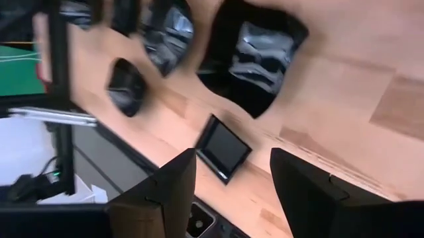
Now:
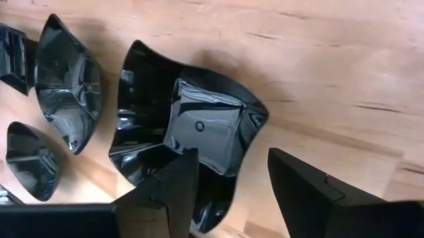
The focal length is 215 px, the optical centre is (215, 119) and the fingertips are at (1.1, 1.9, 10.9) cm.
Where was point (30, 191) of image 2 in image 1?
[123, 108]
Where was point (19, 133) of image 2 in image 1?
[122, 67]
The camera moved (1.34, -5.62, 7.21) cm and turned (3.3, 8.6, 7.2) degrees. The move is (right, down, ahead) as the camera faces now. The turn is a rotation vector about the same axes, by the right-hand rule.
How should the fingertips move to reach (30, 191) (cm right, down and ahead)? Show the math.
Same point in image 1: (123, 108)
Lens distortion: small
With the camera's turn undone = (123, 108) rotated by (-3.3, -8.6, -7.2) degrees = (82, 135)
Parallax in y = 135 - 191 = -56 px
Pixels from centre = 135 - 119 = 16 px
Depth = (focal length · move down - pixels from centre · move ahead) / parallax = (215 · (-5.62) - 16 · 7.21) / (-56) = (-1208.3 - 115.36) / (-56) = -1323.66 / (-56) = 23.6 cm
Right of the camera ≈ -20.6 cm
Down from the camera ≈ 8.1 cm
From the fingertips = (right, down, depth) - fingertips = (-20.6, 8.1, 23.6) - (1.1, 1.9, 10.9) = (-21.7, 6.2, 12.7) cm
Between the fingers? no
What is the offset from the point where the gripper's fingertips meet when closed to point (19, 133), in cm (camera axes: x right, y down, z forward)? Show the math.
Same point in image 1: (122, 67)
Lens distortion: small
With the camera's turn undone = (122, 67) rotated by (-3.3, -8.6, -7.2) degrees = (76, 91)
Parallax in x = 76 - 19 = 57 px
Pixels from centre = 76 - 215 = -139 px
Depth = (focal length · move right - pixels from centre · move ahead) / parallax = (215 · 1.34 - (-139) · 7.21) / 57 = (288.1 - (-1002.19)) / 57 = 1290.29 / 57 = 22.6 cm
Right of the camera ≈ -21.0 cm
Down from the camera ≈ 1.6 cm
From the fingertips = (right, down, depth) - fingertips = (-21.0, 1.6, 22.6) - (1.1, 1.9, 10.9) = (-22.1, -0.3, 11.7) cm
Between the fingers? no
